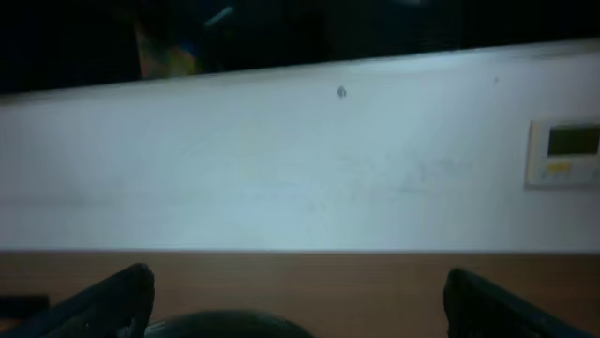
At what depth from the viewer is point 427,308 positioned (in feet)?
1.51

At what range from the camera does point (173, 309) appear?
1.659ft

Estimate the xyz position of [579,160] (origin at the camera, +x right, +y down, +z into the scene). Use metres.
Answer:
(0.495, -0.014, 0.528)

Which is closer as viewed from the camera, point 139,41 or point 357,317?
point 357,317

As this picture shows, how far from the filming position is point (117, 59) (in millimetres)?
646

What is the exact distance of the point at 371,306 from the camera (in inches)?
18.75

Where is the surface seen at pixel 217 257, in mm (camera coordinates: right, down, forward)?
(-175, 198, 670)

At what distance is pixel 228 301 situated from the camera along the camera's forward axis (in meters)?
0.51

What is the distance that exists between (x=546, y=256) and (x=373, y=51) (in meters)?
0.51

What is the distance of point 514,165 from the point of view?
57.1 cm

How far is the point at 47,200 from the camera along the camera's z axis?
28.77 inches

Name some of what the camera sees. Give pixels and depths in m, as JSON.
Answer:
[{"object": "wall", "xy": [300, 160], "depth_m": 0.633}]

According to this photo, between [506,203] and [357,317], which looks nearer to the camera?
[357,317]

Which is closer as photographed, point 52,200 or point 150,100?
point 150,100

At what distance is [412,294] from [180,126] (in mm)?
551

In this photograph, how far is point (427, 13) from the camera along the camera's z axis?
54.1 cm

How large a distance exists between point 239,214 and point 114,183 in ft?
0.99

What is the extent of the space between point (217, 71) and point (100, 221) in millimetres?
461
